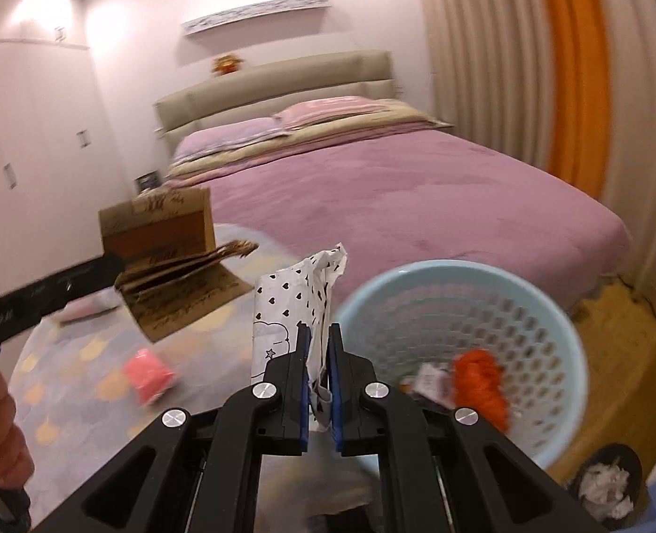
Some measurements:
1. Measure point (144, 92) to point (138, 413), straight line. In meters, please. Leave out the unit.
2.433
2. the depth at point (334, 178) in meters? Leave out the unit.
1.110
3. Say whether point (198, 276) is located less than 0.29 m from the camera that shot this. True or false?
True
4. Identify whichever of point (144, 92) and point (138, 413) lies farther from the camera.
point (144, 92)
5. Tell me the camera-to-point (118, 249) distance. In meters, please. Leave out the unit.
0.141
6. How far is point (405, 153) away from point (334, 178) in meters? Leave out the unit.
0.414
